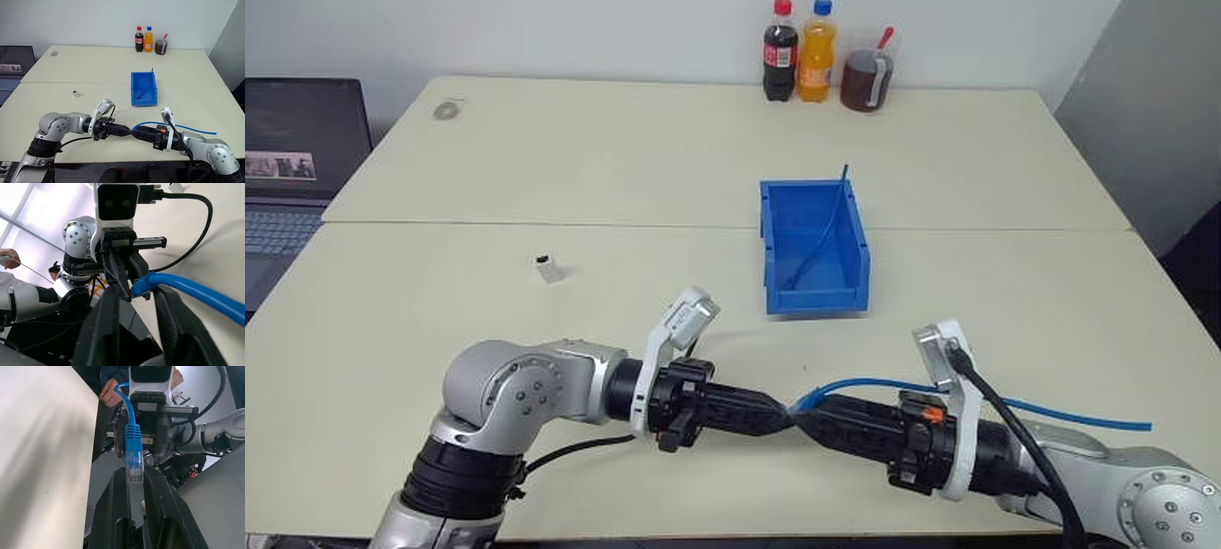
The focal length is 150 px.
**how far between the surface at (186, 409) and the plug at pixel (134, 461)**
11.0 cm

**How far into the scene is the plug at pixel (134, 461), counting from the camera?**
9.4 cm

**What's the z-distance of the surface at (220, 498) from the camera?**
21.5 cm

